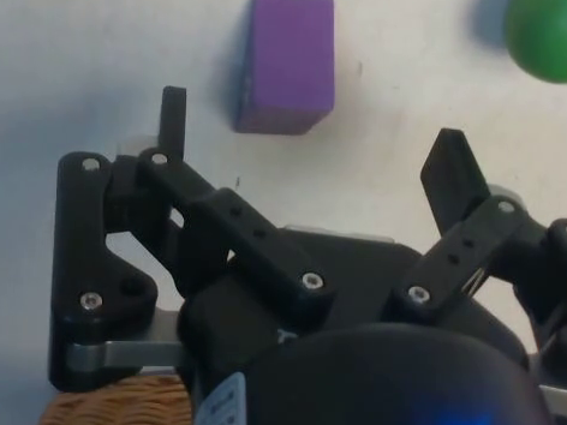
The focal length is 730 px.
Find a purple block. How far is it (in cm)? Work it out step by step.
Location: (287, 99)
Edge pixels: (248, 60), (333, 67)
Span in the image = sqrt((333 - 248)^2 + (67 - 60)^2) = 85 px
True span ≈ 2.9 cm
Distance from the camera = focal length * true span / span in the image = 730 * 2.9 / 85 = 24.9 cm
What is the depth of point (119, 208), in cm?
17.7
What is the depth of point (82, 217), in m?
0.162
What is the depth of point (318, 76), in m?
0.250
